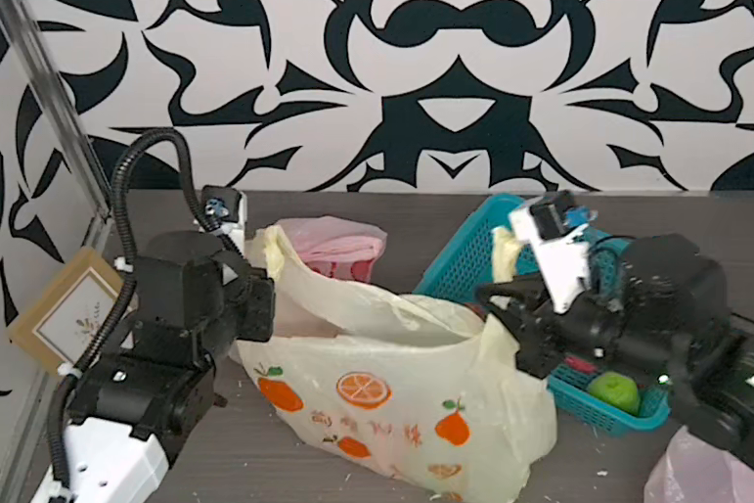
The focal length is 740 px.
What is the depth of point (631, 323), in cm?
53.5
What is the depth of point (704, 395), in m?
0.517
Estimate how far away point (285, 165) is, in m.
1.224
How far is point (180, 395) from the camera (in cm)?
52.9
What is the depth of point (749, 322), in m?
0.603
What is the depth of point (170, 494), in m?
0.912
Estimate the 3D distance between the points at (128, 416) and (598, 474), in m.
0.619
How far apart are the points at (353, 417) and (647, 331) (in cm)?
36.7
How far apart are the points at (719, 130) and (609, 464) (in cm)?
58.5
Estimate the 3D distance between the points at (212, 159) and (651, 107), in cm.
70.6
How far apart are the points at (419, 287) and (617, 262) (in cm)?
47.8
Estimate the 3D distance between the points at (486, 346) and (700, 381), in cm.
21.2
